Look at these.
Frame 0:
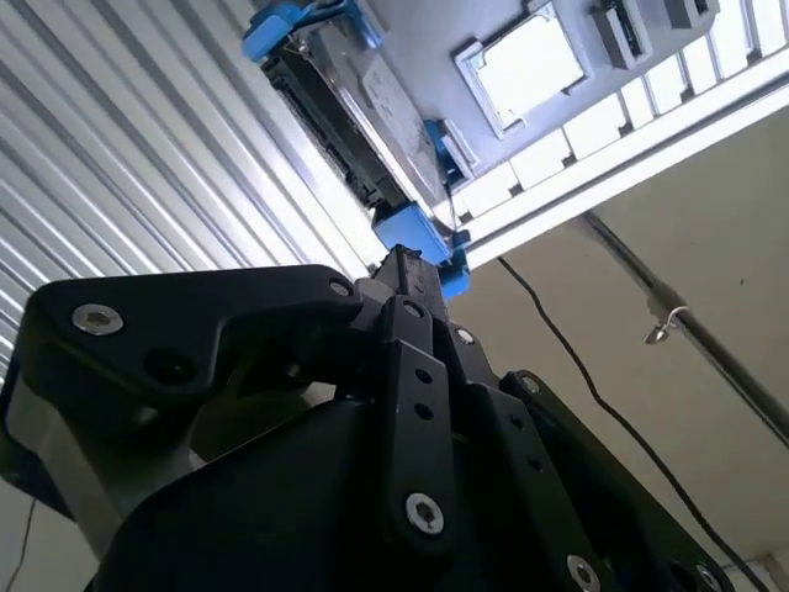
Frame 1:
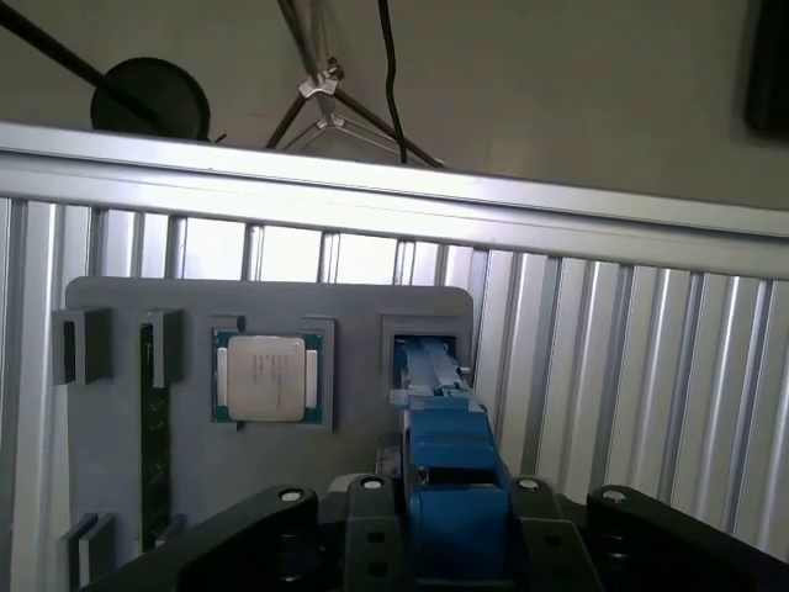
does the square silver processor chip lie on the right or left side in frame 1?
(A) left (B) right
(A)

